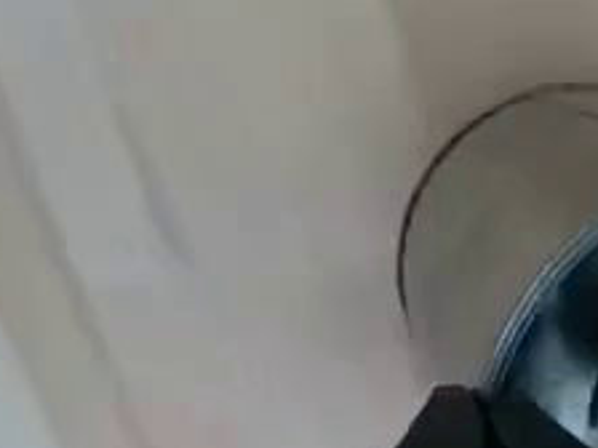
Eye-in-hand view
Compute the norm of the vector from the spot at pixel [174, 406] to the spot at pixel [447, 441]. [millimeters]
159mm
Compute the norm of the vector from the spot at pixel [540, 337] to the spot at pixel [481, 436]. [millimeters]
36mm
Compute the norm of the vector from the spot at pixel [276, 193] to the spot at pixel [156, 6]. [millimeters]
50mm
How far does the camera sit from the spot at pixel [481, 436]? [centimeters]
8.8cm
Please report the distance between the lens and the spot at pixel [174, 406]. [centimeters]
23.5cm
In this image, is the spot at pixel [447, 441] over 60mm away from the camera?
yes
